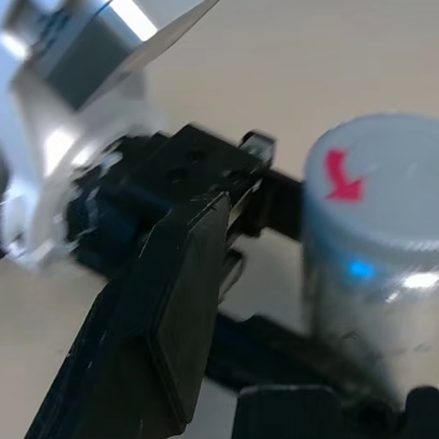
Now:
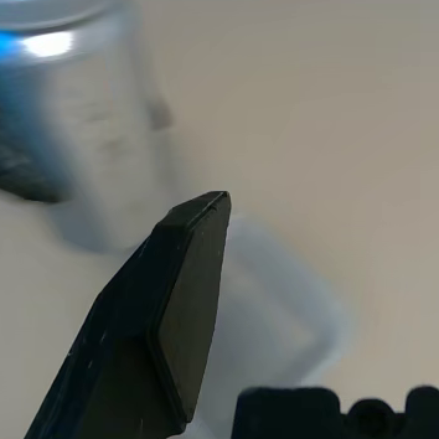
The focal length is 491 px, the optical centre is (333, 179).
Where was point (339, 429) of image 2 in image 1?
on the gripper
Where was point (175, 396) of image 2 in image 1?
on the gripper
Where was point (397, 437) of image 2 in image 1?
on the gripper
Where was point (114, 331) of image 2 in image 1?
on the gripper
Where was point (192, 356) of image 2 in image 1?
on the gripper
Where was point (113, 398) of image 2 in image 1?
on the gripper
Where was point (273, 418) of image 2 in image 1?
on the gripper
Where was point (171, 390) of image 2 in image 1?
on the gripper
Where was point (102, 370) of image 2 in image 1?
on the gripper
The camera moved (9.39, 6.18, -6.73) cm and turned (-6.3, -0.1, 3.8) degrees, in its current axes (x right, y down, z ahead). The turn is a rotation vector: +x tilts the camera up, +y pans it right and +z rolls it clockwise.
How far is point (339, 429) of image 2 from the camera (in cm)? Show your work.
Same point in image 1: it moves with the camera, so can't triangulate
Depth by eye ~ 5.8 cm
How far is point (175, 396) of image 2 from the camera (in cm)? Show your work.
Same point in image 1: it moves with the camera, so can't triangulate
Depth by eye ~ 8.3 cm
